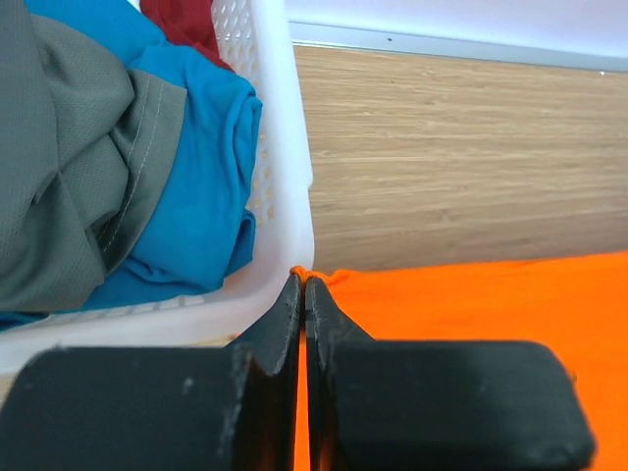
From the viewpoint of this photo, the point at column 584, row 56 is 18.0 inches away.
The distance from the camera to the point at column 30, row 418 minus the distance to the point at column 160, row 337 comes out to -4.5 inches.
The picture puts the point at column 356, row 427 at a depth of 1.2 inches.
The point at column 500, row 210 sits 13.9 inches from the camera.
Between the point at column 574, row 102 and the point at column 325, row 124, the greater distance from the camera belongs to the point at column 574, row 102.
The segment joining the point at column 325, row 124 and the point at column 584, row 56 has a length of 14.4 inches.
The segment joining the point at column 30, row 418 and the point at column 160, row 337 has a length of 4.8 inches.
